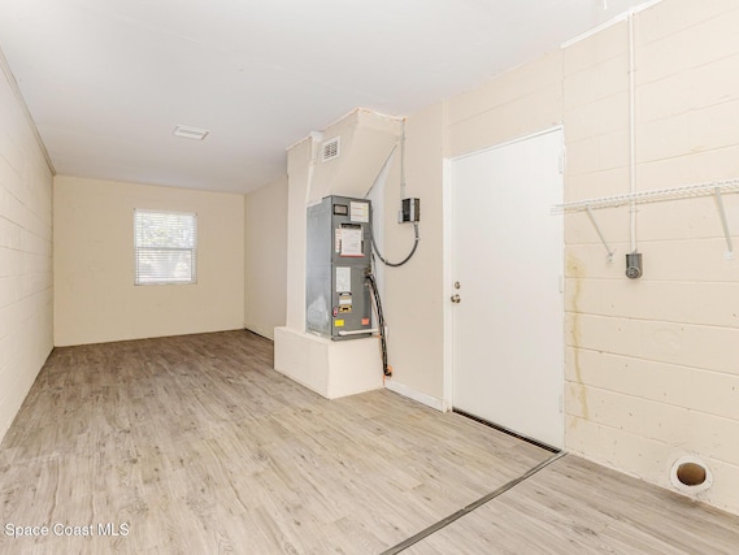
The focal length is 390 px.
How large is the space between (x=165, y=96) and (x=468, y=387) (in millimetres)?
3422

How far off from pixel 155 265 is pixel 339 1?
5.91 m

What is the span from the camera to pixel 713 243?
1932 mm

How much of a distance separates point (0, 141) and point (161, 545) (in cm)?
272

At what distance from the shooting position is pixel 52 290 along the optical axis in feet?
18.7

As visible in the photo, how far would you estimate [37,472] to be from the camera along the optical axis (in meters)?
2.27

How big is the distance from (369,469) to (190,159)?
4428mm

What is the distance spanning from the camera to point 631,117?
86.9 inches

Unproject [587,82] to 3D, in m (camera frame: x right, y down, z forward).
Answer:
(1.34, -1.20, 2.40)

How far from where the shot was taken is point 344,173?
3.72 metres

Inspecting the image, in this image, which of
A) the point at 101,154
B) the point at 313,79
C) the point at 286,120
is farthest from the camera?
the point at 101,154

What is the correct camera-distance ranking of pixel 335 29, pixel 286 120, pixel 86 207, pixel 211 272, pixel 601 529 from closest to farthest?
pixel 601 529 < pixel 335 29 < pixel 286 120 < pixel 86 207 < pixel 211 272

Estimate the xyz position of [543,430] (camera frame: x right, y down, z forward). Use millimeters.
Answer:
(1186, 1044, 2666)

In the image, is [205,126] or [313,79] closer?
[313,79]

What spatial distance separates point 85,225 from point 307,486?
597cm

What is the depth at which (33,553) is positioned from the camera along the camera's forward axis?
1.64 m

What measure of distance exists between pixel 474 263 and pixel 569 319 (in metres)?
0.83

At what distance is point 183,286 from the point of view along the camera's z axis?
271 inches

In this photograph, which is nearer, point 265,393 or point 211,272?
point 265,393

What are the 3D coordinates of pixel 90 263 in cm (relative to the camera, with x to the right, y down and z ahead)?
(-438, -23, 610)

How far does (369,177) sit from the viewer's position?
3.87 metres

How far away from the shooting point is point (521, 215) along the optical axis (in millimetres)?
2773

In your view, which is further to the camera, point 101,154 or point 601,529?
point 101,154
